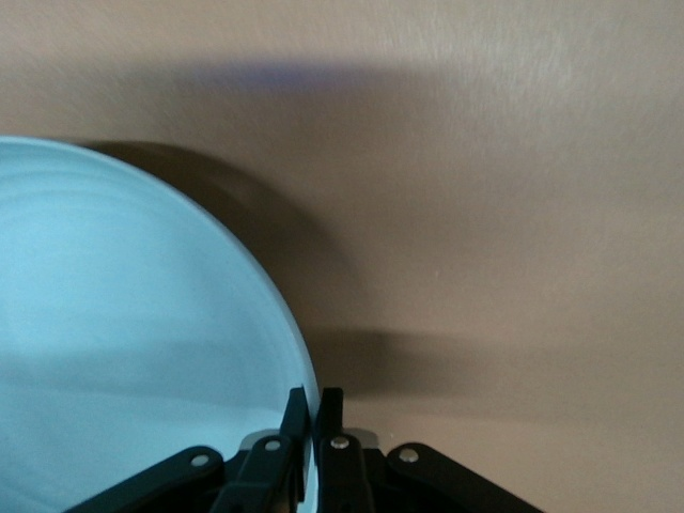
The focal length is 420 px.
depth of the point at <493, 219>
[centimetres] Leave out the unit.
13.6
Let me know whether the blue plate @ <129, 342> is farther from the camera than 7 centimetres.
Yes
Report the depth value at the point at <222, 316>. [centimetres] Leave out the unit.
15.4
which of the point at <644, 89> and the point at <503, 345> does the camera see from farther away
point at <503, 345>
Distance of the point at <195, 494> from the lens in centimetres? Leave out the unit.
10.3
